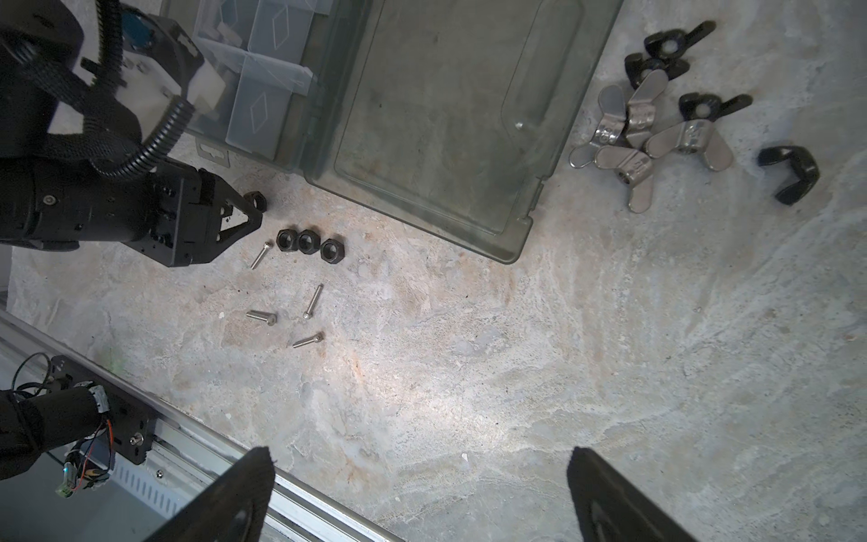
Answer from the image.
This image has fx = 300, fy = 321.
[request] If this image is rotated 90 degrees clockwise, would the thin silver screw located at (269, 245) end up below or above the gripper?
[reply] above
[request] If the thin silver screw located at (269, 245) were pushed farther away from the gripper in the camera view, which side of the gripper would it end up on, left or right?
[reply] left
